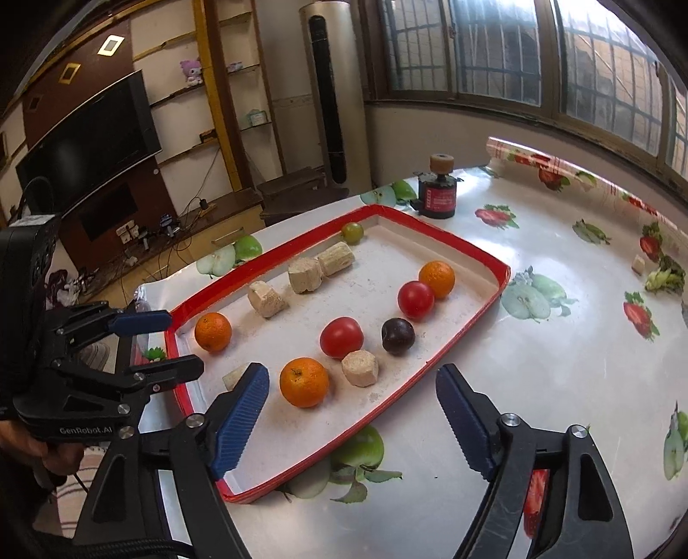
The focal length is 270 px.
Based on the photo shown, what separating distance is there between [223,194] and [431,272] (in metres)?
2.089

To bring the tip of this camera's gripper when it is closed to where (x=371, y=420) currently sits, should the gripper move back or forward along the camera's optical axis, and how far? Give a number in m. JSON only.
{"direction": "forward", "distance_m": 0.031}

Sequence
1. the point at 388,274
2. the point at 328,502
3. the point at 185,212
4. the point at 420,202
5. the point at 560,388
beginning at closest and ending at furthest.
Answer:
the point at 328,502 → the point at 560,388 → the point at 388,274 → the point at 420,202 → the point at 185,212

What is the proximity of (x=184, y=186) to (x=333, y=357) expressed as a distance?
208.0 centimetres

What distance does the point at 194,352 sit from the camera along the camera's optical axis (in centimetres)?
22.8

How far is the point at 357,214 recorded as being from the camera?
337 mm

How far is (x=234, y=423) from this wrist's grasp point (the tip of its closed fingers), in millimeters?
67

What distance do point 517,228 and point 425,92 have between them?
5.539 ft

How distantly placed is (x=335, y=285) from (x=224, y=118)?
1910mm

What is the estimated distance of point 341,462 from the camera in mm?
151

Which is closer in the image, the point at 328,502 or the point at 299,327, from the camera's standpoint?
the point at 328,502

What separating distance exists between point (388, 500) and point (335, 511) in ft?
0.111

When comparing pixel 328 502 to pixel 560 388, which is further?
pixel 560 388

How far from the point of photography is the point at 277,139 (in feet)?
5.475

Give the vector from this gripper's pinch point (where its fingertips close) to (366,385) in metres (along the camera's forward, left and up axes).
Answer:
(0.059, -0.010, -0.029)

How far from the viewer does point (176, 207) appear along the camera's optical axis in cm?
165.4

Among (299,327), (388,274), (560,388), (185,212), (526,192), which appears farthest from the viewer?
(185,212)

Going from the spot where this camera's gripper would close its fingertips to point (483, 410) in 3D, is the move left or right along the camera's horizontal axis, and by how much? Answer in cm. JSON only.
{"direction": "right", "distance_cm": 4.3}

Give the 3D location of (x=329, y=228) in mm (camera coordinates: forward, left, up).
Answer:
(320, 26, 83)

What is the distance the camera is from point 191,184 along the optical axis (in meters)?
1.630

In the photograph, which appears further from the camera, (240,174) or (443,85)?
(240,174)

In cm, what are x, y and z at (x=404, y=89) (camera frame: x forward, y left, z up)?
(156.2, -41.5, 160.7)

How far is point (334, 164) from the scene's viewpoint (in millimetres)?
1817

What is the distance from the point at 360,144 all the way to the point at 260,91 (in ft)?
2.883

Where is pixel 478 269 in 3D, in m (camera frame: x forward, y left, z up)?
(0.255, -0.134, 0.028)

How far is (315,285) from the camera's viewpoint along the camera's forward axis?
26.5 centimetres

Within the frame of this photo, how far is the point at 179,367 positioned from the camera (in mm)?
136
